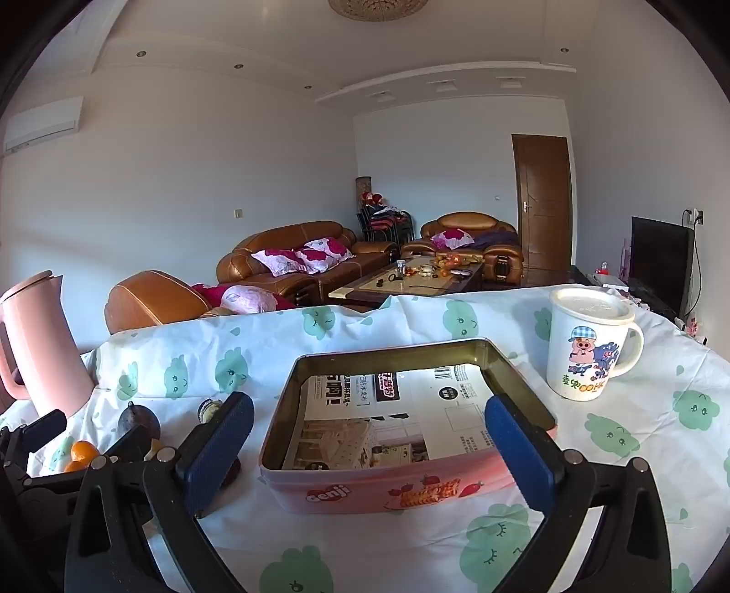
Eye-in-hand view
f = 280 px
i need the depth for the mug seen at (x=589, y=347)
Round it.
Somewhere near 8 inches.
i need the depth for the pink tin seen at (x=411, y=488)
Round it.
Somewhere near 6 inches.
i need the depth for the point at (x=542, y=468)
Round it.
Somewhere near 2 inches.
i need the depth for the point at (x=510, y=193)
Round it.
Somewhere near 139 inches.
